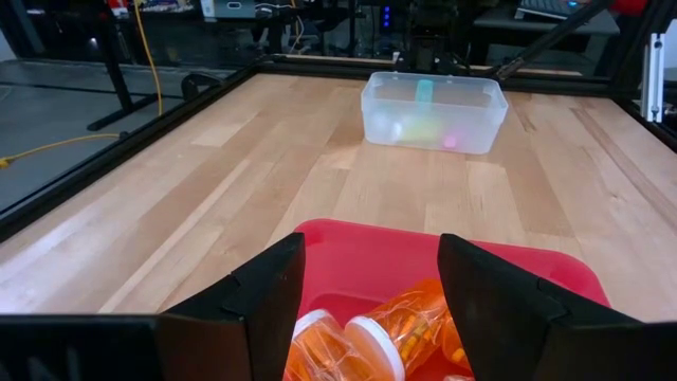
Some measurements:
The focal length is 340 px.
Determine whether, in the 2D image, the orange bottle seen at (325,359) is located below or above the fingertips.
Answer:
below
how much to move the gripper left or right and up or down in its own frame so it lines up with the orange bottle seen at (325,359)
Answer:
1.9 cm to the left; 8.8 cm down
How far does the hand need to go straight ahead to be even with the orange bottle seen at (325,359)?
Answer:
4.3 cm
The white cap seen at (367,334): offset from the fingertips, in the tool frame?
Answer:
0.4 cm to the right; 8.0 cm down; 5.2 cm forward
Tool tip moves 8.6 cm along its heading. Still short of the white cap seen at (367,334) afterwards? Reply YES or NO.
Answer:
NO
